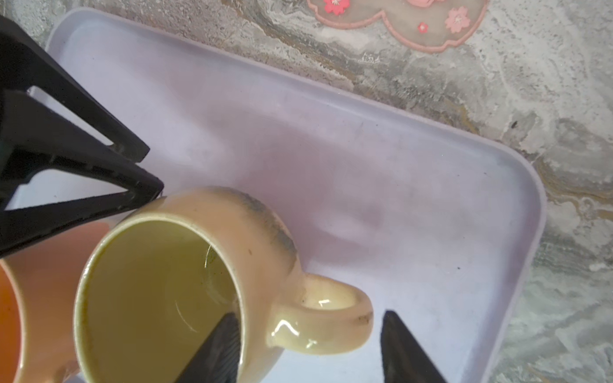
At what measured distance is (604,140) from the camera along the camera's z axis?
165 mm

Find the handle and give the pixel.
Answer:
[324, 325]

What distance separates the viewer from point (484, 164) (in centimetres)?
17.7

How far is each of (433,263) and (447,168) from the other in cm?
5.5

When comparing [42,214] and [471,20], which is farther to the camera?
[471,20]

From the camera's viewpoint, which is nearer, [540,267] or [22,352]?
[22,352]

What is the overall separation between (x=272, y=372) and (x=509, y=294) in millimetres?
153

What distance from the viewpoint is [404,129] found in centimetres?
18.6

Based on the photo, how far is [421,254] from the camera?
18.8 centimetres

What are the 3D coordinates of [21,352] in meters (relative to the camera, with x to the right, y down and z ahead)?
(-0.127, 0.066, 0.141)

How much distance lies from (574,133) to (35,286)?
0.964ft

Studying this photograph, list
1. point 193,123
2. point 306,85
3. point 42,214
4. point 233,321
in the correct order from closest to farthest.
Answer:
1. point 233,321
2. point 42,214
3. point 306,85
4. point 193,123

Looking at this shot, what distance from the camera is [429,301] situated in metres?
0.188

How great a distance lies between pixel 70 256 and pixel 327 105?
173mm

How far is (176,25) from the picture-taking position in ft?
0.750

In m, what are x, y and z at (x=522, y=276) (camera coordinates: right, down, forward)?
(0.116, 0.041, 0.164)

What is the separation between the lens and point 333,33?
19.9 cm

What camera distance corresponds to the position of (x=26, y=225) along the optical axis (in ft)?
0.398
